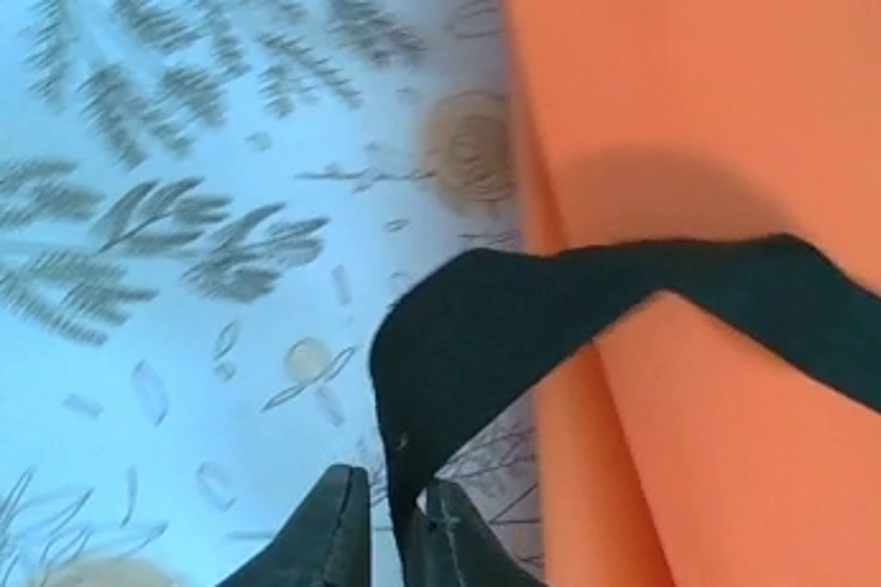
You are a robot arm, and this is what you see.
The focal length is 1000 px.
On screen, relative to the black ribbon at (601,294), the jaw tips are lower.
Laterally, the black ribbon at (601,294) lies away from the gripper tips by 37 mm to the right.
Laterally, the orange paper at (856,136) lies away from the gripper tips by 105 mm to the right.
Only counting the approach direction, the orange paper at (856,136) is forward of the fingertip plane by 106 mm.
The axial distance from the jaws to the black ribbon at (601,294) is 46 mm.
